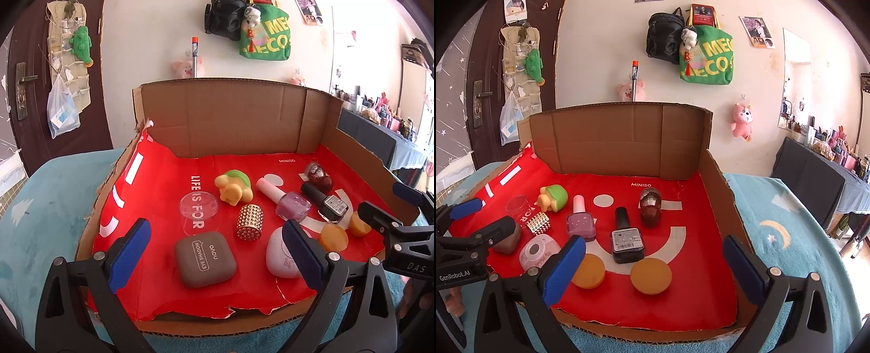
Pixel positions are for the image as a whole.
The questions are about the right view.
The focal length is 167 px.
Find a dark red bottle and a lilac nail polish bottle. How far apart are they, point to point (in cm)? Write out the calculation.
Dark red bottle: pixel (650, 207), depth ≈ 20.7 cm
Lilac nail polish bottle: pixel (580, 220), depth ≈ 18.0 cm
Offset across the image ≈ 8.4 cm
Depth offset = 20.7 - 18.0 = 2.7 cm
Total distance = √(offset across the image² + depth offset²) = √(8.4² + 2.7²) = 8.8 cm
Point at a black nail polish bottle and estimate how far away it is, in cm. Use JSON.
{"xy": [626, 238], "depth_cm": 16.4}
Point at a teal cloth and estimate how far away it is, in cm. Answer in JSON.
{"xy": [789, 231], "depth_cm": 20.0}
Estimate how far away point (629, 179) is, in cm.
30.3
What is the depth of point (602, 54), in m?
0.841
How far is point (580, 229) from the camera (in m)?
0.170
